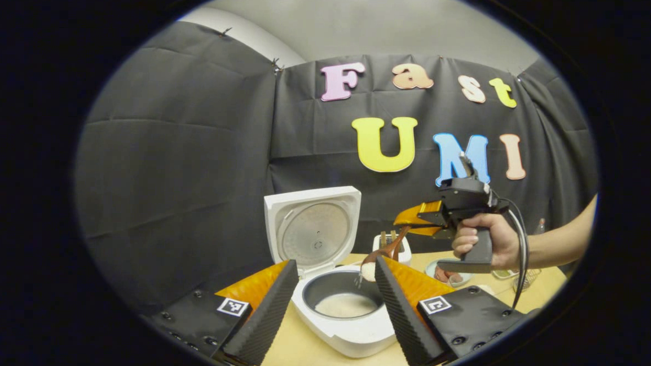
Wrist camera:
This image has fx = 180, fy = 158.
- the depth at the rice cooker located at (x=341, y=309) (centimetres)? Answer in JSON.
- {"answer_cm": 37.6}
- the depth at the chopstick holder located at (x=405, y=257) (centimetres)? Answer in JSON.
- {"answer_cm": 48.8}
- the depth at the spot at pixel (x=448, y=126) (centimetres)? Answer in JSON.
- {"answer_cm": 75.6}
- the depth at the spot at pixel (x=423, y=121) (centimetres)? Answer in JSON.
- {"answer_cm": 80.6}
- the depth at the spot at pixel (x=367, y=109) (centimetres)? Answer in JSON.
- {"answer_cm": 90.3}
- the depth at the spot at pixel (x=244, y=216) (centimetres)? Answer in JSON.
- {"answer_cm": 82.7}
